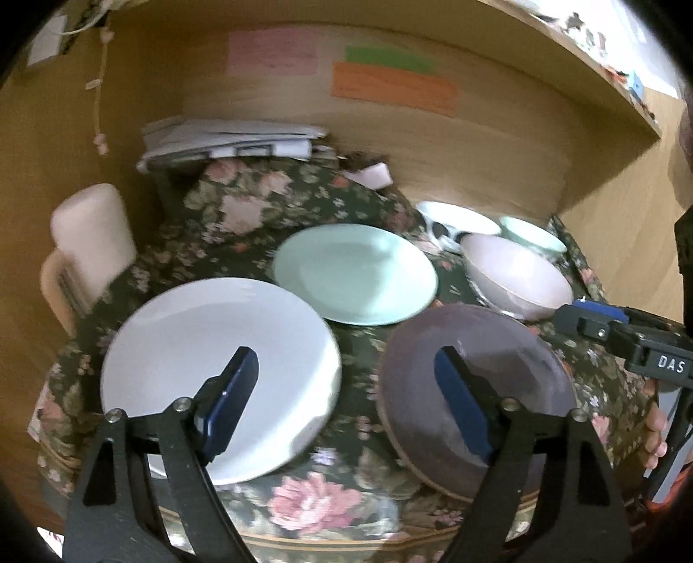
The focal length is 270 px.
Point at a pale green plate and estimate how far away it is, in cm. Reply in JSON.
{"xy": [359, 274], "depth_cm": 31.2}
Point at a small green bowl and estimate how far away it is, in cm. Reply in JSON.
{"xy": [528, 229], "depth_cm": 44.2}
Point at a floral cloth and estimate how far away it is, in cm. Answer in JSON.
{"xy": [345, 501], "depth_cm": 12.5}
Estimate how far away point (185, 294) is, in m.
0.226
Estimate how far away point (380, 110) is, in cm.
36.0
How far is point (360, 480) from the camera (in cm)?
13.6
